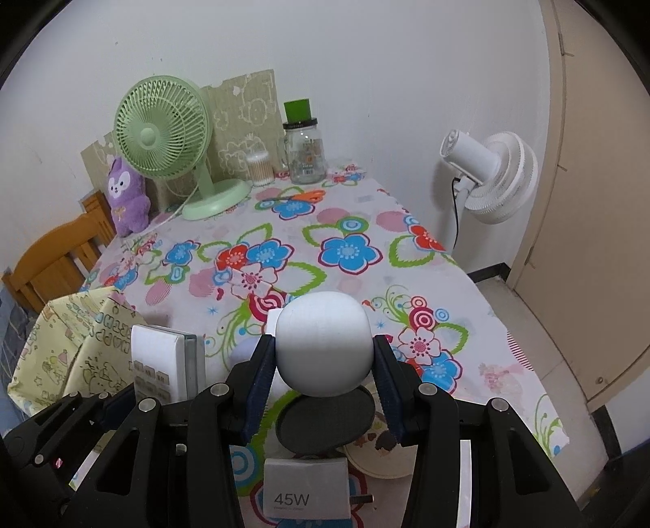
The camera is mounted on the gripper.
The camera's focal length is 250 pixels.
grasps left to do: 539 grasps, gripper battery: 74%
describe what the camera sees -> A black two-fingered gripper holds a rounded white object above a table with a floral cloth, with a green fan, a jar, a purple toy and a charger on it and a white fan by the wall.
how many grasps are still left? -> There are 539 grasps left to do.
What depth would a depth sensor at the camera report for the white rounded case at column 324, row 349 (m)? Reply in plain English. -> The depth is 0.107 meters.
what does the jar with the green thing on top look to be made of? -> It looks like clear glass or clear plastic.
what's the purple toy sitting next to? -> The purple toy is next to the green fan on the table.
